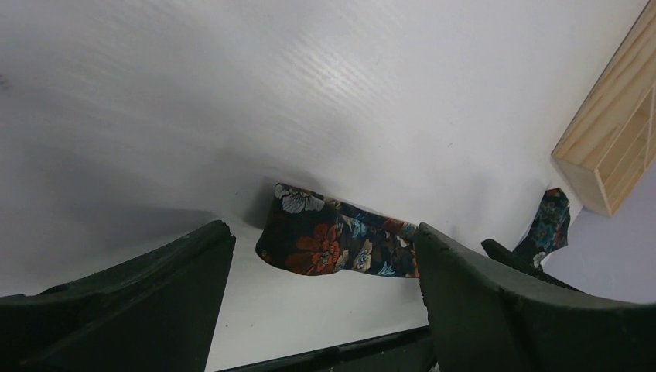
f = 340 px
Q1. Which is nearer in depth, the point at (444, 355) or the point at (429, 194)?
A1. That's the point at (444, 355).

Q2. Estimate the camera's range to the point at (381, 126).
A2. The camera is 0.197 m from the point at (381, 126).

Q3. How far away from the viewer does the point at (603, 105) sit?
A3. Its depth is about 0.391 m.

